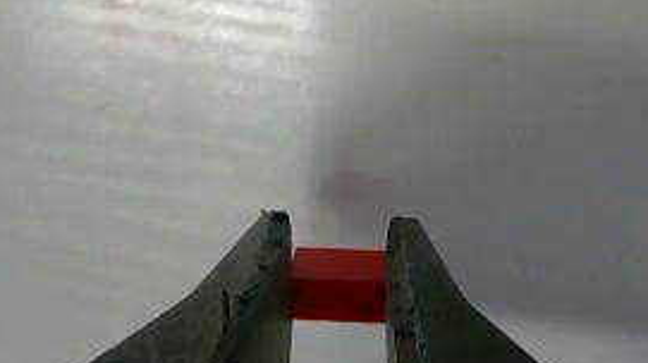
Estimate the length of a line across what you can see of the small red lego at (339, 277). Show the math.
Physical size ≈ 1.1 cm
Edges: (339, 249), (339, 321)
Apparent size = 321 - 249 = 72 px
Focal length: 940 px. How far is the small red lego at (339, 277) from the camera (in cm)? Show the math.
Distance from the camera = focal length × physical size / apparent size = 940 × 1.1 / 72 = 14.4 cm
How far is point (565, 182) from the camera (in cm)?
15.9
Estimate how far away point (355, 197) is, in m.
0.164
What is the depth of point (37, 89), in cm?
16.2
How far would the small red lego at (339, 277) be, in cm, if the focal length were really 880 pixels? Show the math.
Distance from the camera = focal length × physical size / apparent size = 880 × 1.1 / 72 = 13.4 cm
